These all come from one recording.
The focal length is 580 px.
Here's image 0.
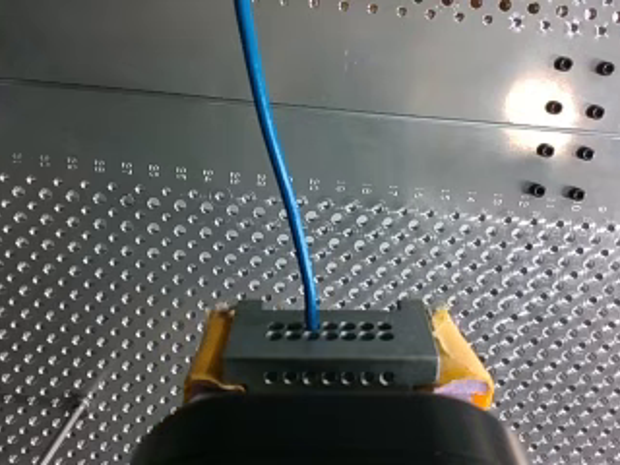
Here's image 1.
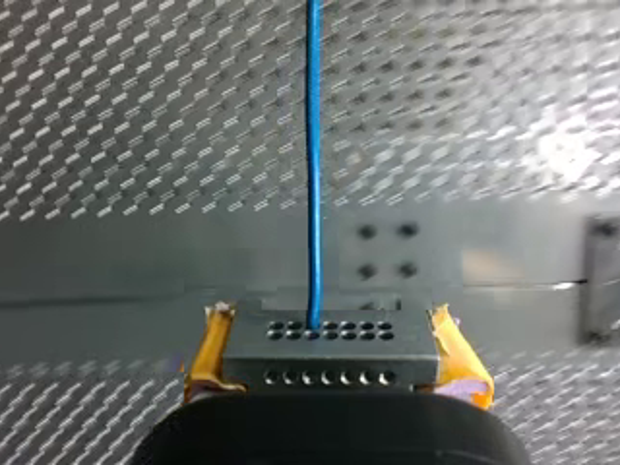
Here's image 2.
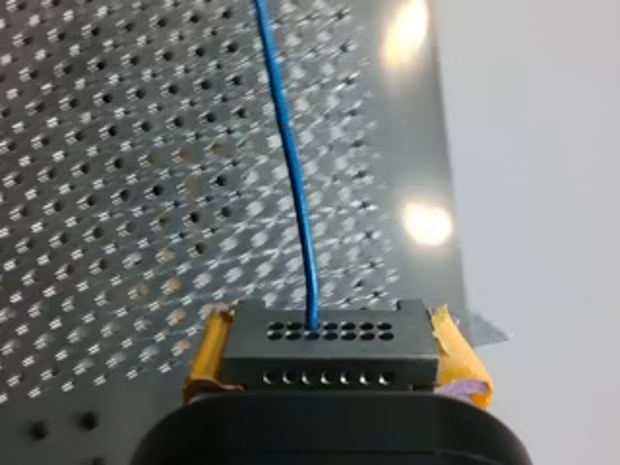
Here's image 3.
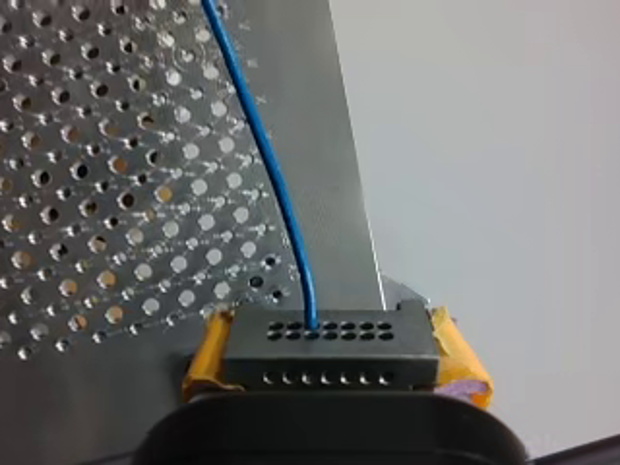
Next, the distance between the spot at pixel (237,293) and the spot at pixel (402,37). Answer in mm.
approximately 186 mm
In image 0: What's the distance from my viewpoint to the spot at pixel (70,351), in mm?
approximately 481 mm
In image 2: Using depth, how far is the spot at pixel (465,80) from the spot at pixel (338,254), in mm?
approximately 151 mm
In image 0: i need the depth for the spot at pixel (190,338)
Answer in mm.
approximately 478 mm
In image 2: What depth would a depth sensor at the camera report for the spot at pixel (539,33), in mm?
approximately 409 mm
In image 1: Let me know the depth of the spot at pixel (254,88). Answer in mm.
approximately 420 mm
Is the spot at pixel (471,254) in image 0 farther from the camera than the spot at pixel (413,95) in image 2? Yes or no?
yes
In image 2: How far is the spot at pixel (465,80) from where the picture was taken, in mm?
approximately 405 mm
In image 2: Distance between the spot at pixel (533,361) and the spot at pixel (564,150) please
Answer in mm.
approximately 156 mm
